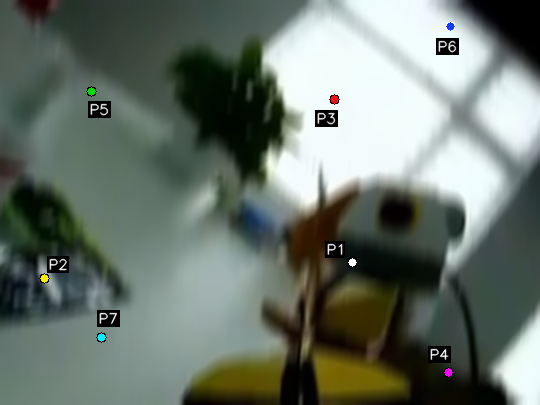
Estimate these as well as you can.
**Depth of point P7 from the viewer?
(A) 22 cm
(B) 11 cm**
(A) 22 cm

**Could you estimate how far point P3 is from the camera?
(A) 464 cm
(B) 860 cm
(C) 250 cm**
(C) 250 cm

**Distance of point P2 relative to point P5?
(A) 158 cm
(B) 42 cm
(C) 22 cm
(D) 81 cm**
(D) 81 cm

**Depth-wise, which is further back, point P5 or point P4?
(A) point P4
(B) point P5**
(A) point P4

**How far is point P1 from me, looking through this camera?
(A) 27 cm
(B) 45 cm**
(A) 27 cm

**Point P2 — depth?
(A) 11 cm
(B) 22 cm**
(B) 22 cm

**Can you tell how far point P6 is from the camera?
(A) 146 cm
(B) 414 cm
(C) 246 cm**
(C) 246 cm

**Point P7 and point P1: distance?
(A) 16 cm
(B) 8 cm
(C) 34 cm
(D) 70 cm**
(A) 16 cm

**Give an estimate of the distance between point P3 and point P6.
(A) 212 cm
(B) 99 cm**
(B) 99 cm

